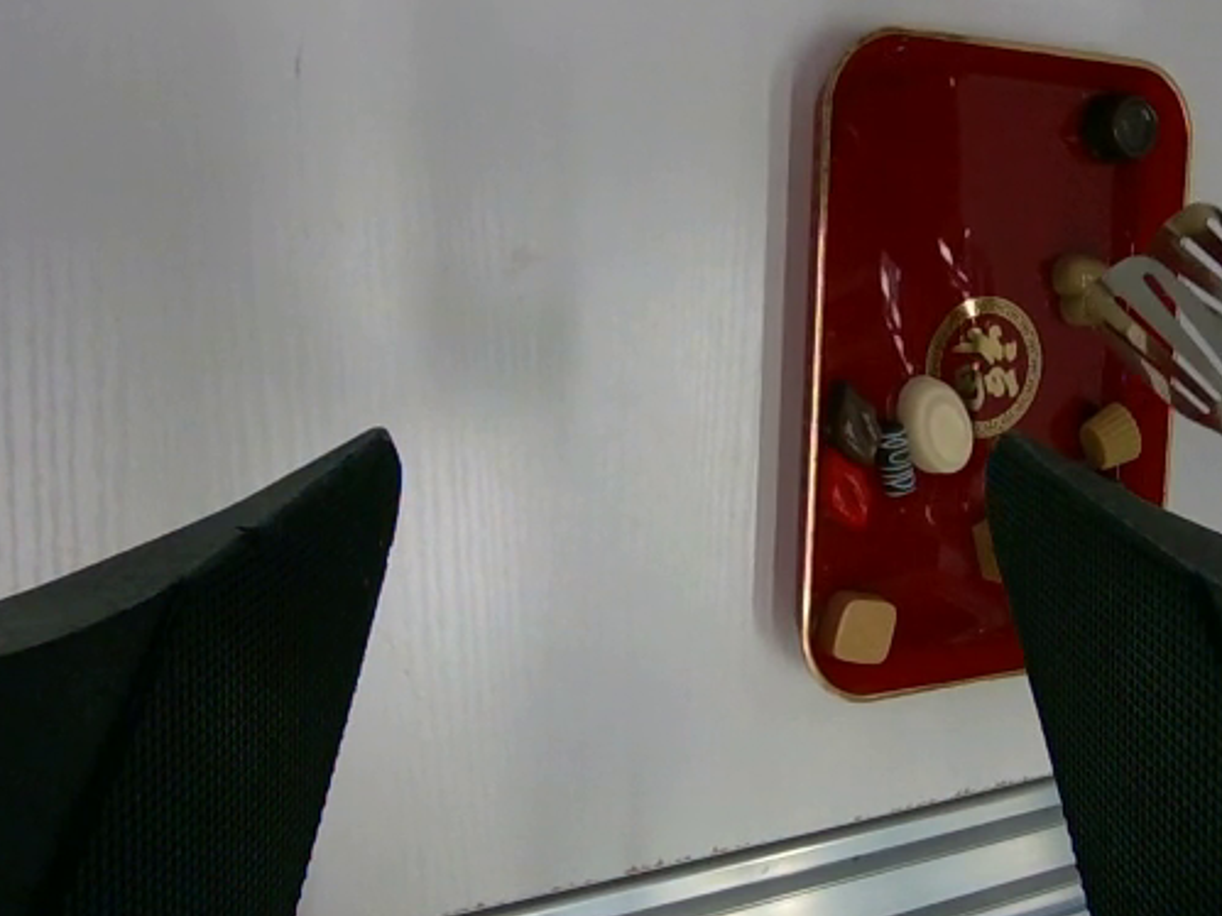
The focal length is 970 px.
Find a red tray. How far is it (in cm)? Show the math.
Position in the image: (958, 182)
Edge pixels: (975, 679), (1008, 45)
Span in the image = √((1008 − 975)² + (679 − 45)²) = 635 px
True span ≈ 23.9 cm
Depth = focal length × true span ÷ span in the image = 970 × 23.9 ÷ 635 = 36.5 cm
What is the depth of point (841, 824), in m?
0.372
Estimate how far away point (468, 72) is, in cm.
29.3
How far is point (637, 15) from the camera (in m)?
0.311
